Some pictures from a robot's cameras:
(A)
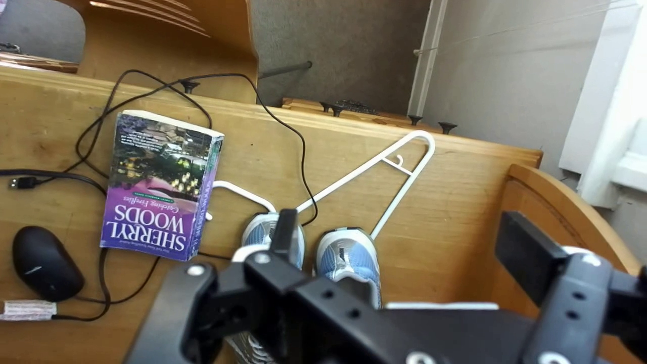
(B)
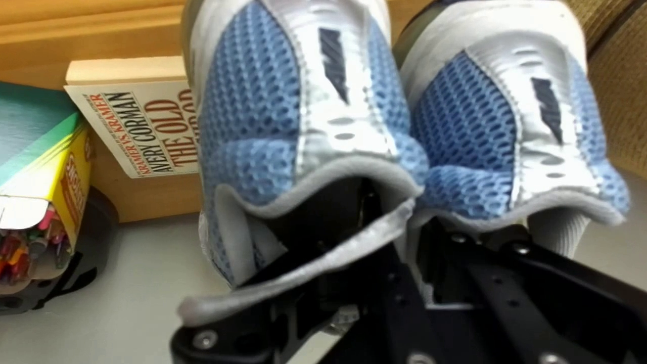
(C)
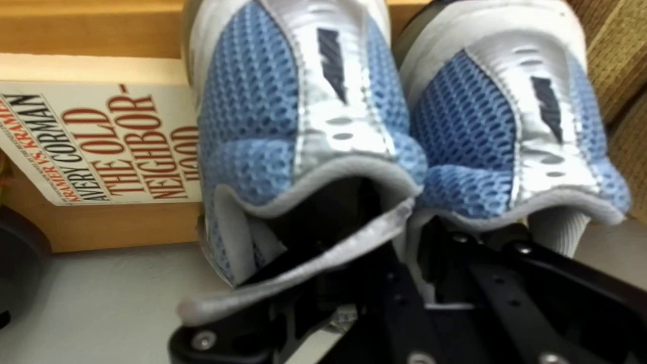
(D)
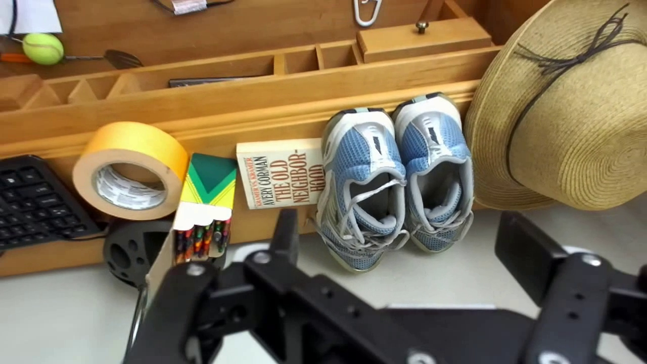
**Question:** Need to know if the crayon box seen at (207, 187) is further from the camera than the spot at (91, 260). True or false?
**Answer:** false

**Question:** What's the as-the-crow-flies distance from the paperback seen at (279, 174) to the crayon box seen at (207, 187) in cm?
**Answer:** 9.4

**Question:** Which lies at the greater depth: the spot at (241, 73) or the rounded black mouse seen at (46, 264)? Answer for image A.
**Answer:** spot at (241, 73)

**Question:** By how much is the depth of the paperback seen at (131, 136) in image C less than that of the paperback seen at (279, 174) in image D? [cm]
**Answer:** 27.9

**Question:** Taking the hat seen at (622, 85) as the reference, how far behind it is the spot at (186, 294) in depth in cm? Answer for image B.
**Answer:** 12.8

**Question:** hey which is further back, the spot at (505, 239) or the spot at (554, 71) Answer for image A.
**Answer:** spot at (554, 71)

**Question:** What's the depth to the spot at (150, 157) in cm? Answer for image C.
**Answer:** 21.5

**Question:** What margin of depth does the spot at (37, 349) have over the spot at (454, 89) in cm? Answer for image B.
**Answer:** 22.5

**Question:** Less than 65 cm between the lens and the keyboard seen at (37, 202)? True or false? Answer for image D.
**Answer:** true

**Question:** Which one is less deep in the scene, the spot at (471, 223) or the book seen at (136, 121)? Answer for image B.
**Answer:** spot at (471, 223)

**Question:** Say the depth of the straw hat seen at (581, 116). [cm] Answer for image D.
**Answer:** 39.9

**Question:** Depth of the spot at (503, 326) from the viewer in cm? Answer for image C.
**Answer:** 8.0

